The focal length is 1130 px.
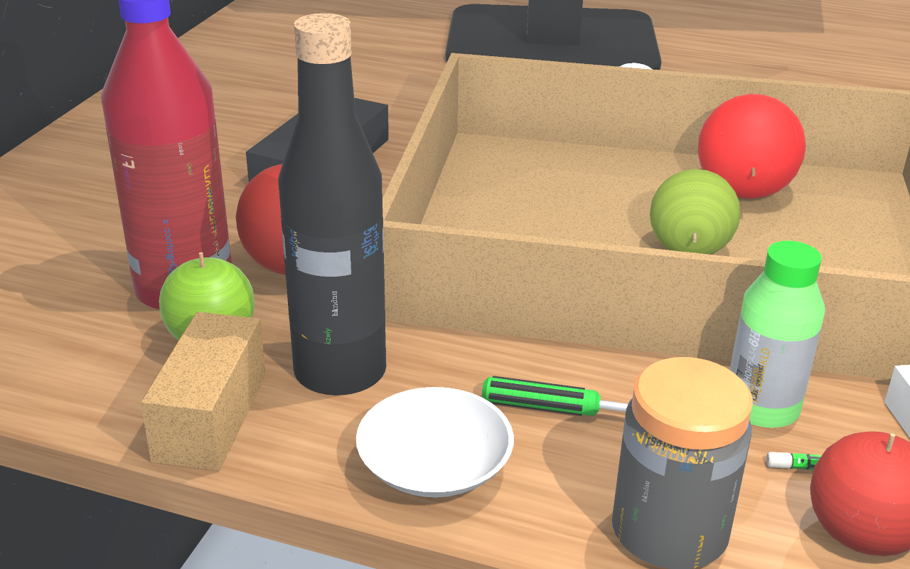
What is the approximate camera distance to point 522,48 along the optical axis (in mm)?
1162

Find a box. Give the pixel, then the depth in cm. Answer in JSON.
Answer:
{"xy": [204, 391], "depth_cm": 63.4}

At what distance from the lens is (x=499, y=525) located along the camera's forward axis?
2.016 feet

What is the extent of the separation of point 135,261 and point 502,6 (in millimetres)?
641

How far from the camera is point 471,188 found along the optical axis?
0.926 metres

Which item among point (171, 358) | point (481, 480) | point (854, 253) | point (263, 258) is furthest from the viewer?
point (854, 253)

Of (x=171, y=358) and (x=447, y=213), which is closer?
(x=171, y=358)

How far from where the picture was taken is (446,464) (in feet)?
2.128

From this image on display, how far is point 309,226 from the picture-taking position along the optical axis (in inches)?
25.19

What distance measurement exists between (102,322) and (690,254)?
39.5 centimetres

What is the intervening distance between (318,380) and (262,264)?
131mm

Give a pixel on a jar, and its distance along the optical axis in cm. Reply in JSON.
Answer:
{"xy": [682, 462], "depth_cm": 54.3}

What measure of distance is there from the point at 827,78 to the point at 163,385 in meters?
0.780

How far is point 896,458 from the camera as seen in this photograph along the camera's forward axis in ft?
1.889

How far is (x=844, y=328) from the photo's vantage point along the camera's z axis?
0.712m

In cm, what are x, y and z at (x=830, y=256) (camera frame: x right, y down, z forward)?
(28.2, -2.1, 84.6)

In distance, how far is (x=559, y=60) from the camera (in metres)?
1.137

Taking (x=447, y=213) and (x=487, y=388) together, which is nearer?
(x=487, y=388)

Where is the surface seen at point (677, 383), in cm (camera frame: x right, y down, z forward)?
(11.1, 4.9, 56.1)
